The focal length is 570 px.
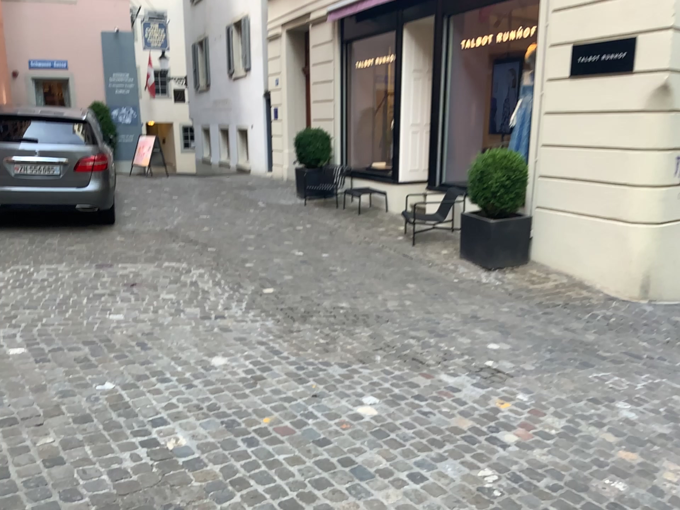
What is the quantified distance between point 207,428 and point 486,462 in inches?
53.6

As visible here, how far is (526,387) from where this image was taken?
367 centimetres

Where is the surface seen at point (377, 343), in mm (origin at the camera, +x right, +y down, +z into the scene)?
(323, 659, 4277)

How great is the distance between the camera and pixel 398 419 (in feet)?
10.0

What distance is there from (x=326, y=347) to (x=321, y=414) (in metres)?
1.04

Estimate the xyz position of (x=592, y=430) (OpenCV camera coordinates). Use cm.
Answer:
(143, 97, 314)

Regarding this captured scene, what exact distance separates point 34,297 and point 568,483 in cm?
414

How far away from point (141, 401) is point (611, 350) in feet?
12.2

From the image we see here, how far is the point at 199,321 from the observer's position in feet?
14.4

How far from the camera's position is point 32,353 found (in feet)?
11.4

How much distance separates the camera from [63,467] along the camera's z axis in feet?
7.70

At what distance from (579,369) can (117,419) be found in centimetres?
314

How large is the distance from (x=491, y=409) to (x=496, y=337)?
1.50m

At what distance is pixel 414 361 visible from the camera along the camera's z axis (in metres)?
3.97

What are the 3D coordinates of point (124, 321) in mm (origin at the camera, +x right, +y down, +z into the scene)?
(-1558, 492, 4219)

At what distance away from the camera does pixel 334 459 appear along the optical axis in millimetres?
2596

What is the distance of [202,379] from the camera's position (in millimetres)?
3334

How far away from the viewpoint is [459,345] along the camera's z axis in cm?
441
